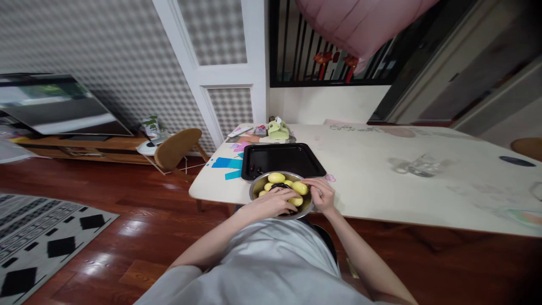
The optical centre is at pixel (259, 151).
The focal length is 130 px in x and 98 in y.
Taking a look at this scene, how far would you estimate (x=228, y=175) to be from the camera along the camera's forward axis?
561mm

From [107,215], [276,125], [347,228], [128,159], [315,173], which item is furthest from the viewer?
[128,159]

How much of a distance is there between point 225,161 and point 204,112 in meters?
0.88

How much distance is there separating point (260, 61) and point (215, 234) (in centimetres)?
117.9

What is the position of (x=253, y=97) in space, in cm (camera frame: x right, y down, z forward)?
(-4.7, -58.1, 107.3)

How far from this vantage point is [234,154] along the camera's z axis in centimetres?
70.0

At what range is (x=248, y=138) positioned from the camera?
831 mm

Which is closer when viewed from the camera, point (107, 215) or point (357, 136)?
point (357, 136)

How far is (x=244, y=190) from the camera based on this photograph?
0.49 metres

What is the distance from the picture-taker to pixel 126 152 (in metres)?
1.67

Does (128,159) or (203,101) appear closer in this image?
(203,101)

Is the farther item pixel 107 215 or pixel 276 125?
pixel 107 215

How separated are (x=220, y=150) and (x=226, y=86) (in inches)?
29.60

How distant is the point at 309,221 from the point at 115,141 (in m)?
2.27

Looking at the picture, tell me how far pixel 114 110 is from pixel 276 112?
5.789ft

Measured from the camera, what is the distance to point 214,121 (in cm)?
132.1

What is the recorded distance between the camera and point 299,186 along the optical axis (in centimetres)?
41.2

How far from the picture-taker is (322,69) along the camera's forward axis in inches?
42.95

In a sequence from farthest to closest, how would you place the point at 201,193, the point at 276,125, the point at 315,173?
1. the point at 276,125
2. the point at 315,173
3. the point at 201,193

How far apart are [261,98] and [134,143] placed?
1690mm

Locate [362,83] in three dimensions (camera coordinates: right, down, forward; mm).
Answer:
(873, -769, 1127)

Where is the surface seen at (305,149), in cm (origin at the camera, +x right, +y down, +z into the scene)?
(22.9, -1.7, 65.6)

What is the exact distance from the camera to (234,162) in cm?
63.9
